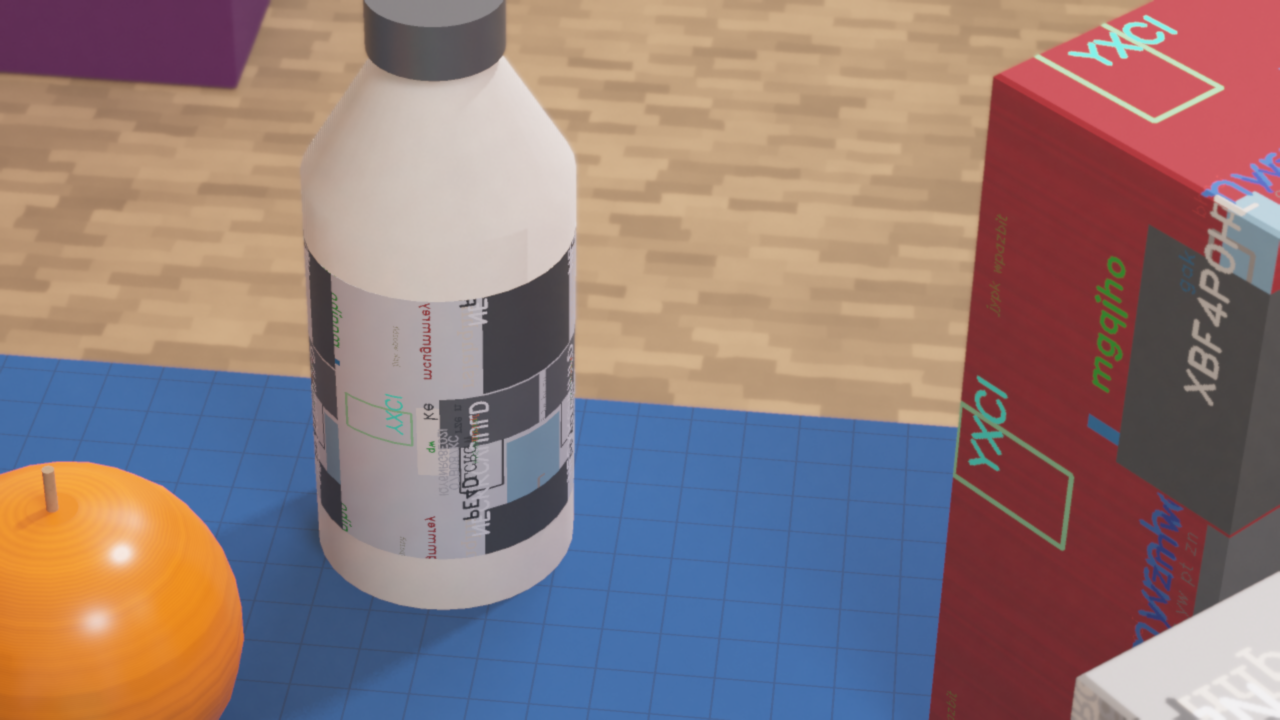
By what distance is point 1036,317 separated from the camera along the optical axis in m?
0.60

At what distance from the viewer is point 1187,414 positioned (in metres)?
0.57

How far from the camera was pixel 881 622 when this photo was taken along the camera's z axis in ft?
2.37

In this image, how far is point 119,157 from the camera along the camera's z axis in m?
2.08

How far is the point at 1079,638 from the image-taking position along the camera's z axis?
2.044 feet

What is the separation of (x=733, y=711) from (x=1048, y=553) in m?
0.10

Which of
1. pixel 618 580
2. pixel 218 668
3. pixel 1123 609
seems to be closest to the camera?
pixel 1123 609

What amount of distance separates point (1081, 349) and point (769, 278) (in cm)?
139.1

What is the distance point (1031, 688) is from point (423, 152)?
0.548 ft

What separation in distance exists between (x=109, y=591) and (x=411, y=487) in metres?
0.09

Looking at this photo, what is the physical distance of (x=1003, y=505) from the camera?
0.63m

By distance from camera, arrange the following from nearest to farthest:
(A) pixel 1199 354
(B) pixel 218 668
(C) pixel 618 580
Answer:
(A) pixel 1199 354 → (B) pixel 218 668 → (C) pixel 618 580

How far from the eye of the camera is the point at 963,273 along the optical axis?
198.8cm

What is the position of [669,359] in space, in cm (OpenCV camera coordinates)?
(1.8, 0.0, 190.9)

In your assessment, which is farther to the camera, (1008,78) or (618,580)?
(618,580)

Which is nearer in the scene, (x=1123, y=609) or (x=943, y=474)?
(x=1123, y=609)

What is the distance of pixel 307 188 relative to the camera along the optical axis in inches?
26.65

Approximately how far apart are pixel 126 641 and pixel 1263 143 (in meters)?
0.24

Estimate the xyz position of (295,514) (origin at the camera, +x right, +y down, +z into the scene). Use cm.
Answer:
(-8.1, 3.7, 74.8)

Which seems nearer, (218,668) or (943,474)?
(218,668)

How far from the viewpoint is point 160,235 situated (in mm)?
2005

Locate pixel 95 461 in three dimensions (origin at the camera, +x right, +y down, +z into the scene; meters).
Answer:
(-0.131, 0.024, 0.763)

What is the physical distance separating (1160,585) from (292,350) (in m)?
1.35
